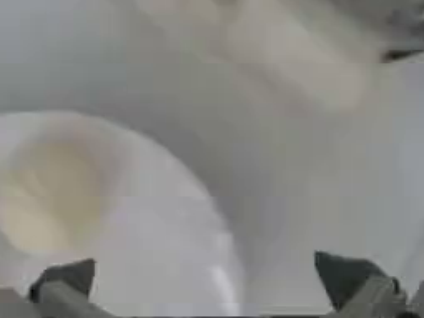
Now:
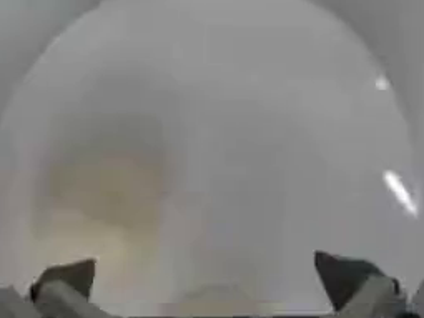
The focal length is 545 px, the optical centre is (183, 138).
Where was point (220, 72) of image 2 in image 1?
[80, 198]
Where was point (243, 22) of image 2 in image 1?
[115, 162]
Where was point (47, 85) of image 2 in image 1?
out of view
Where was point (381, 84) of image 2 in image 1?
[228, 248]
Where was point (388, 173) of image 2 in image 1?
out of view
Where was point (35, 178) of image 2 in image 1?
out of view
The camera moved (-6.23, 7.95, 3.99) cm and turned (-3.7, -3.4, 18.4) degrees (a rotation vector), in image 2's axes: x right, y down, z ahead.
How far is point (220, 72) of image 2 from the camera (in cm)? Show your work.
Match in image 1: (80, 198)
Lens distortion: small
Without the rotation = (80, 198) rotated by (3.7, 3.4, -18.4) degrees = (131, 187)
Disparity in y = 187 - 72 = 115 px
Pixels from centre = 187 - 138 = 49 px
Depth = (focal length * move down - pixels from centre * move ahead) / disparity = (545 * 7.95 - 49 * 3.99) / 115 = (4332.75 - 195.51) / 115 = 4137.24 / 115 = 36.0 cm
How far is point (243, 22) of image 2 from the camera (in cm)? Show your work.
Match in image 1: (115, 162)
Lens distortion: small
Without the rotation = (115, 162) rotated by (3.7, 3.4, -18.4) degrees = (153, 142)
Disparity in y = 142 - 22 = 120 px
Pixels from centre = 142 - 138 = 4 px
Depth = (focal length * move down - pixels from centre * move ahead) / disparity = (545 * 7.95 - 4 * 3.99) / 120 = (4332.75 - 15.96) / 120 = 4316.79 / 120 = 36.0 cm
